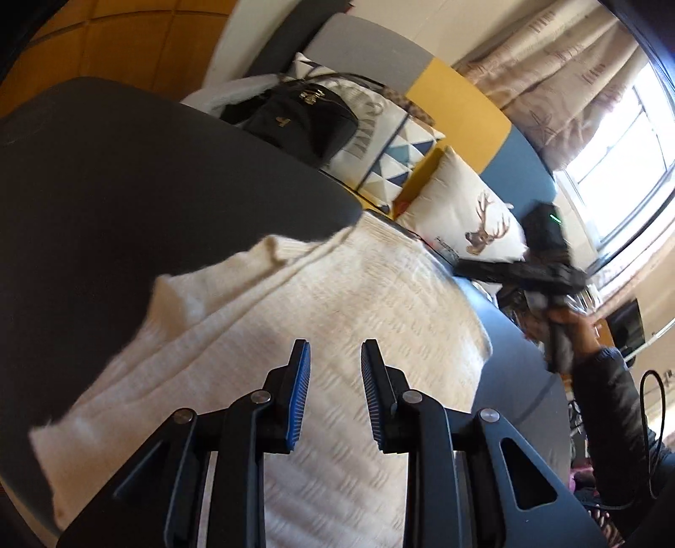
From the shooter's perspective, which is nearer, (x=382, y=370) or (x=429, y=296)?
(x=382, y=370)

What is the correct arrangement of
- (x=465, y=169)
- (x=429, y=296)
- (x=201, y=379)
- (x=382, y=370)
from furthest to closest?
(x=465, y=169), (x=429, y=296), (x=201, y=379), (x=382, y=370)

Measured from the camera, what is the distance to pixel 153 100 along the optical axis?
0.288 meters

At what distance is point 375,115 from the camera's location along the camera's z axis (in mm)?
604

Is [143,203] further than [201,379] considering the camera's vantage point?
Yes

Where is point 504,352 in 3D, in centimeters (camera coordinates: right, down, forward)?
(30.9, 12.9, 38.3)

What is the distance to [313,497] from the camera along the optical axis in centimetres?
11.3

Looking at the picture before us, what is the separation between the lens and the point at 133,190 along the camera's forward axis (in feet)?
0.651

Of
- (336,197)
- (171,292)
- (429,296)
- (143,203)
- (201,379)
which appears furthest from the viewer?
(336,197)

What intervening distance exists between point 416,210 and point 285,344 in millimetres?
714

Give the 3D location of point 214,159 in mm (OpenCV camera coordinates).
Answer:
(-151, -153, 278)

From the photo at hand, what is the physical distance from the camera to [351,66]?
0.599 metres

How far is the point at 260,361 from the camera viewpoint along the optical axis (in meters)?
0.160

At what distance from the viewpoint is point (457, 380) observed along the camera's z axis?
0.233 meters

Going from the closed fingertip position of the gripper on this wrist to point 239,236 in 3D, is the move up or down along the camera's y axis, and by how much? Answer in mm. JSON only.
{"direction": "up", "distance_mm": 78}

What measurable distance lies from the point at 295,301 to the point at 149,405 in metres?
0.132

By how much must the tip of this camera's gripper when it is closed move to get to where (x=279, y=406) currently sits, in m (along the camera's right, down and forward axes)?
(-0.018, 0.007, -0.053)

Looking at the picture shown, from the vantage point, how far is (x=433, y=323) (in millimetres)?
251

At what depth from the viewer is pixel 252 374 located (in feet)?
0.499

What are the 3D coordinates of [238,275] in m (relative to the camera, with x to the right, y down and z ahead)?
(-0.076, -0.004, 0.201)

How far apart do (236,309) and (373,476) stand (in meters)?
0.153

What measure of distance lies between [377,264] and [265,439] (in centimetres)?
22.4

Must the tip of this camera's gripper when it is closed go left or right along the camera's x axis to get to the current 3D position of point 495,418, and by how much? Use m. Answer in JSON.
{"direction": "right", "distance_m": 0.052}

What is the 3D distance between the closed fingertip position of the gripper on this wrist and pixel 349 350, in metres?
0.061

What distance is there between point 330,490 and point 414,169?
84.8 centimetres

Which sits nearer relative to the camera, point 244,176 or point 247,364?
point 247,364

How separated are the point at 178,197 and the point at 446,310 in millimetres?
317
